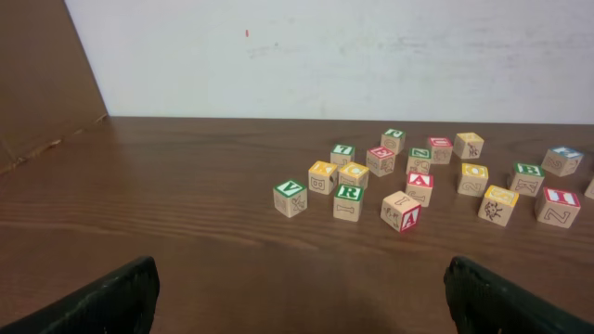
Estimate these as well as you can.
Distance of the wooden cube at <290, 193> from the gripper fingertips, in mm? No need to be exact.
The wooden cube at <290, 193> sits 259mm from the gripper's fingertips.
